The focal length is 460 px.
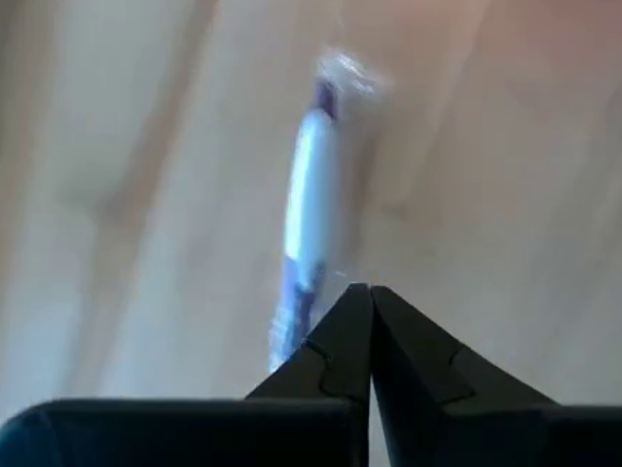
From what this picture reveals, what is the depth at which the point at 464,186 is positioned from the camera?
0.509 ft

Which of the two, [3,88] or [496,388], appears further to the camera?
[3,88]

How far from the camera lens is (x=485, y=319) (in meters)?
0.160

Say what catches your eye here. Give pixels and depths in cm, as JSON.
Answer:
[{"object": "blue-white toothbrush", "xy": [283, 336], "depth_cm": 17.8}]

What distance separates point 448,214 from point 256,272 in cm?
7.4

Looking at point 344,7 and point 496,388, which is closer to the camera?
point 496,388

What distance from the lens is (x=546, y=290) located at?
6.08 inches

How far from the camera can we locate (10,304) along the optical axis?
204 mm

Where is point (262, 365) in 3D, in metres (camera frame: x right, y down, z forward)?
(-0.019, 0.052, 0.182)

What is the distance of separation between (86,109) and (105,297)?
0.250 feet

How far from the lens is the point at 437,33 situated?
15.0cm

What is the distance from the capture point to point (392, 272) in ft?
0.542

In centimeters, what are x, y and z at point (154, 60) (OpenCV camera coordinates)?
(-5.8, -6.5, 17.2)

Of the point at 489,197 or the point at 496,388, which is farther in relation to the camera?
the point at 489,197

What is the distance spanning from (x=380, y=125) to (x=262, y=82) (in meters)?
0.045

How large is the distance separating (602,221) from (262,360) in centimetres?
13.2

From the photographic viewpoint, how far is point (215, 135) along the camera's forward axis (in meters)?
0.172

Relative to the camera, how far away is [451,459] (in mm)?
55
